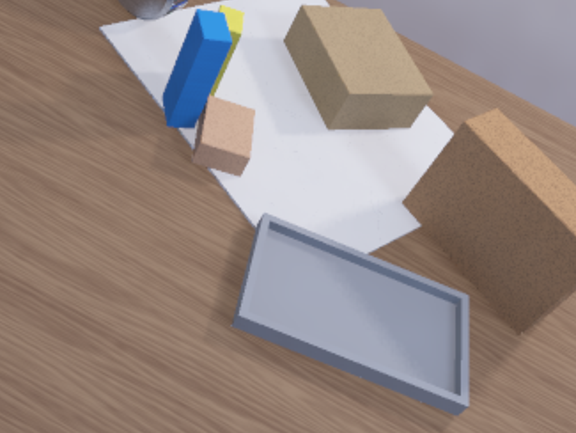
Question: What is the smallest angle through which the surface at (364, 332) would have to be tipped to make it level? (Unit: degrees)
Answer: Roughly 0°

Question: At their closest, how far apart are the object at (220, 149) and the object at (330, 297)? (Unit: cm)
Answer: Roughly 5cm

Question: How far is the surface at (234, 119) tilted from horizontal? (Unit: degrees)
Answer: Roughly 0°

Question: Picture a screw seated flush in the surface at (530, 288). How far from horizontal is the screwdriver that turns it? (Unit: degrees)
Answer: Roughly 0°

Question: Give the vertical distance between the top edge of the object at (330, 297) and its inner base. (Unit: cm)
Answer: Roughly 1cm

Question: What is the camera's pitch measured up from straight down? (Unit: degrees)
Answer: Roughly 45°

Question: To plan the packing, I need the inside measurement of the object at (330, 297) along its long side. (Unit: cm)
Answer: Roughly 16cm

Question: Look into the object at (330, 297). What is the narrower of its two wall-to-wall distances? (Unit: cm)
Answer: Roughly 9cm

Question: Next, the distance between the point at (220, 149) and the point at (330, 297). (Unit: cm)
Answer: Roughly 14cm

